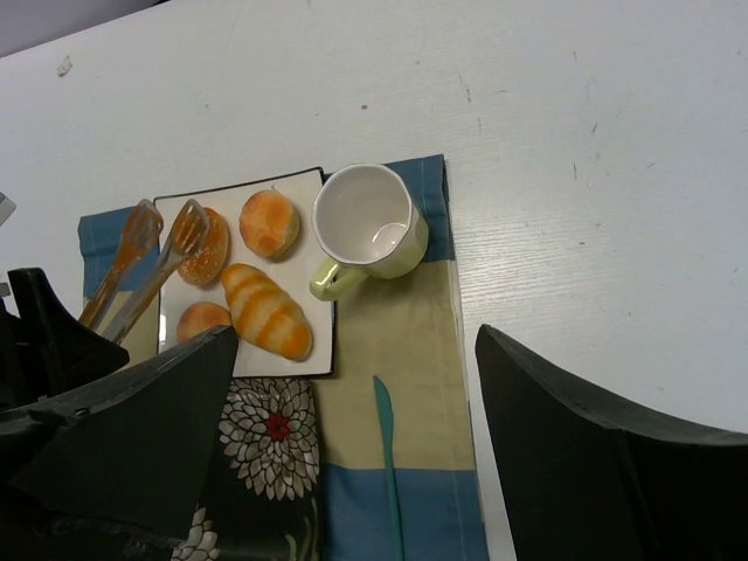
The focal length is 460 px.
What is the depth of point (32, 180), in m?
0.634
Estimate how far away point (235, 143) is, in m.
0.539
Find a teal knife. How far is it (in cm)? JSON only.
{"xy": [380, 390], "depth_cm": 44.0}
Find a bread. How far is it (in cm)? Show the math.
Location: (271, 321)
Edge pixels: (242, 338), (284, 292)
Apparent size = sqrt((284 - 242)^2 + (338 - 292)^2) = 62 px
Physical size ≈ 6.2 cm
Distance from the camera = focal length * physical size / apparent size = 460 * 6.2 / 62 = 46.0 cm
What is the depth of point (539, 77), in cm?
44.4
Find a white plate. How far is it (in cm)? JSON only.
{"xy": [292, 274], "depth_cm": 47.9}
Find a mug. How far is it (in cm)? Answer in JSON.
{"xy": [369, 227], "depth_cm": 44.1}
